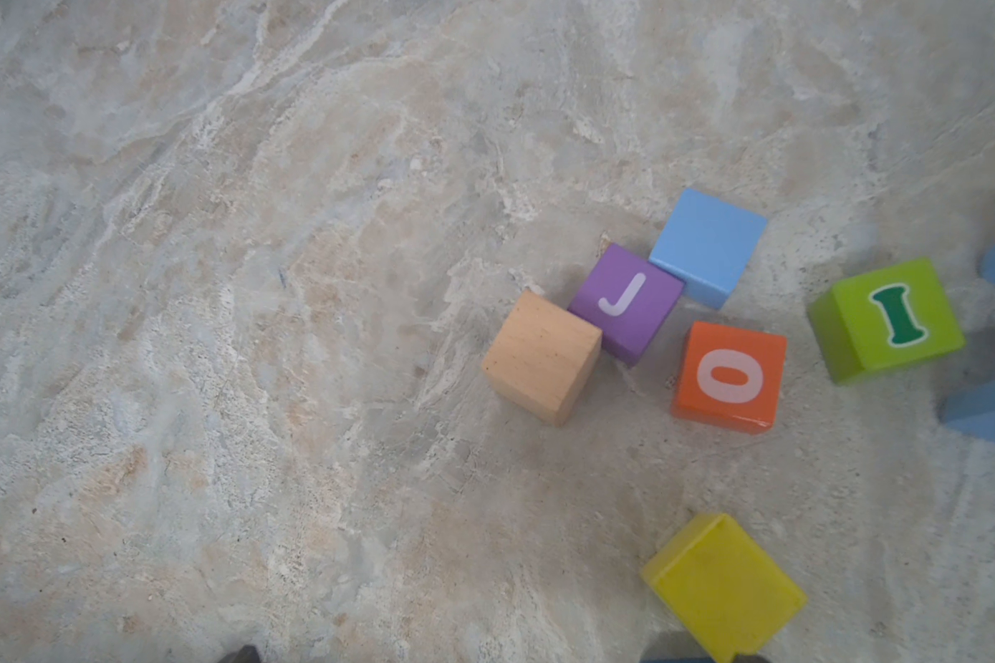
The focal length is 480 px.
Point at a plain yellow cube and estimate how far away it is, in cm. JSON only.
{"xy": [720, 582], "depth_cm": 13.6}
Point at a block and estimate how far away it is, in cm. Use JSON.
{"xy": [710, 236], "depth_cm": 16.9}
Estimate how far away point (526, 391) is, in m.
0.157
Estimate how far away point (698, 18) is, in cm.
20.4
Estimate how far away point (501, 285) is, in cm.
19.8
